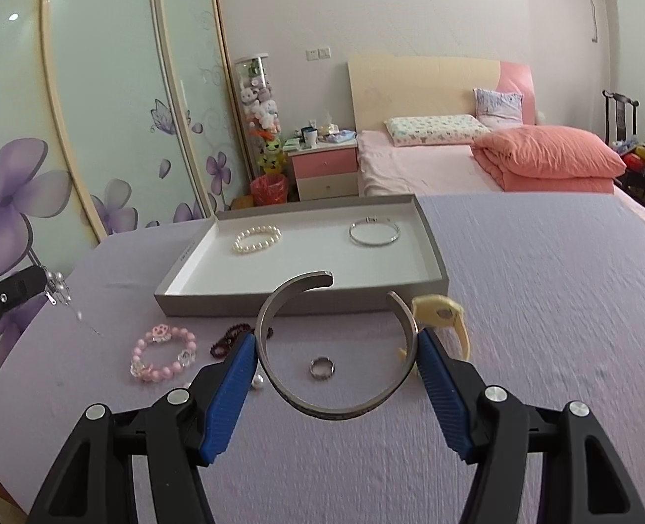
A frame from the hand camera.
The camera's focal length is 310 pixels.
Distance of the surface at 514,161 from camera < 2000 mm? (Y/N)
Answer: Y.
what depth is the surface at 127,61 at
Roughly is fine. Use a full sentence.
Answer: Measured from the camera, the surface at 127,61 is 905 mm away.
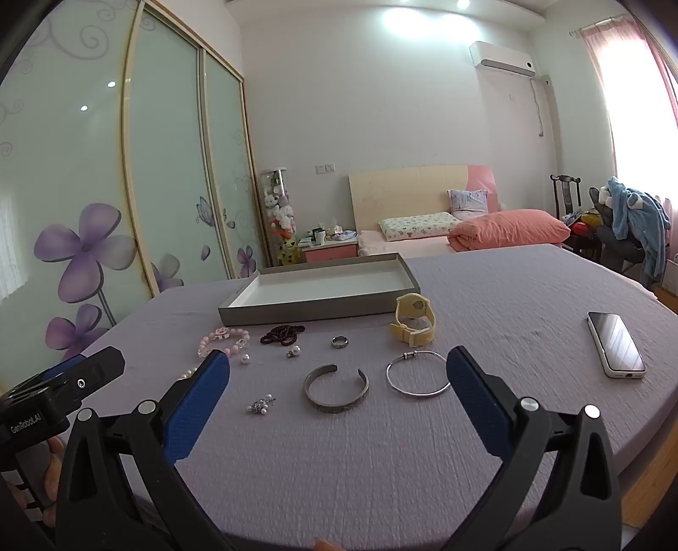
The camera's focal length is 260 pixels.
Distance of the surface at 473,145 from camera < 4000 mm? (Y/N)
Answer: Y.
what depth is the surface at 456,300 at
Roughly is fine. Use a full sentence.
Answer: Measured from the camera, the surface at 456,300 is 387 mm away.
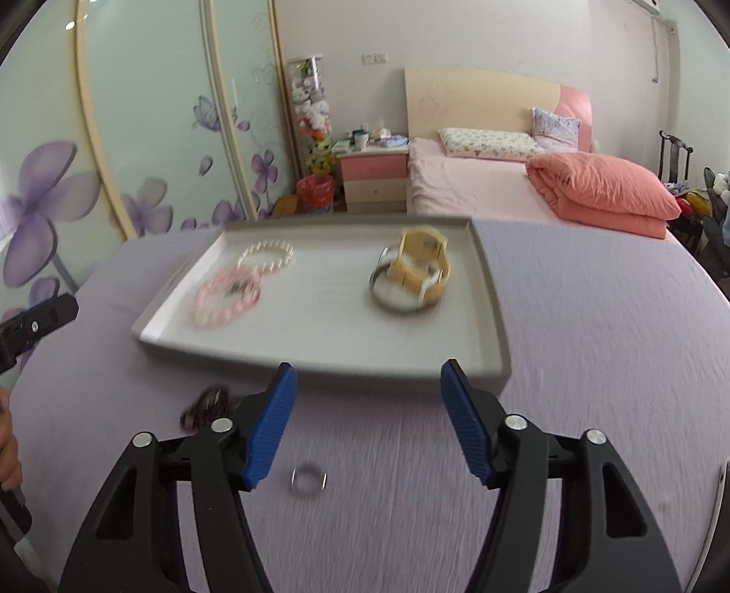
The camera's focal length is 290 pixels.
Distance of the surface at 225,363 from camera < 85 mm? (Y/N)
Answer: N.
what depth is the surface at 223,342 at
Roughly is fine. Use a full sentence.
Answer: Measured from the camera, the surface at 223,342 is 241 mm away.
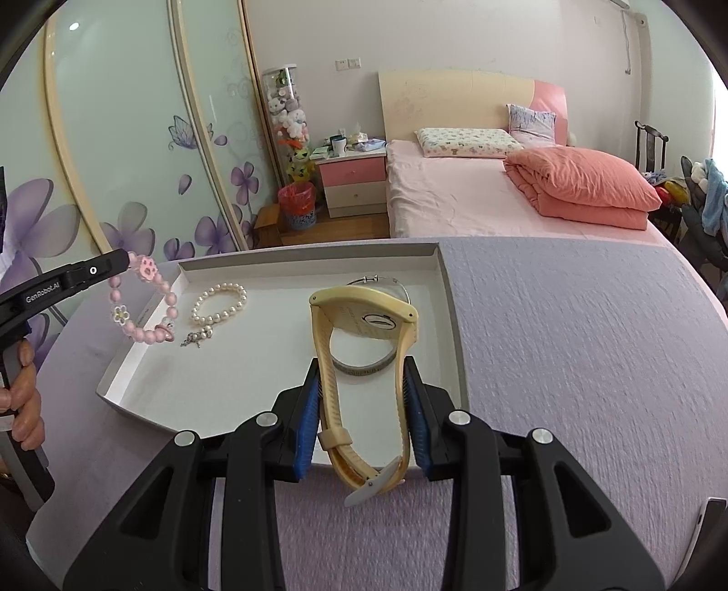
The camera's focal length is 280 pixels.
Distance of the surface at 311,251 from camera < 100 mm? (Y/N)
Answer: N.
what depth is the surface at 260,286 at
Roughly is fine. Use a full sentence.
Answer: Measured from the camera, the surface at 260,286 is 300 mm away.
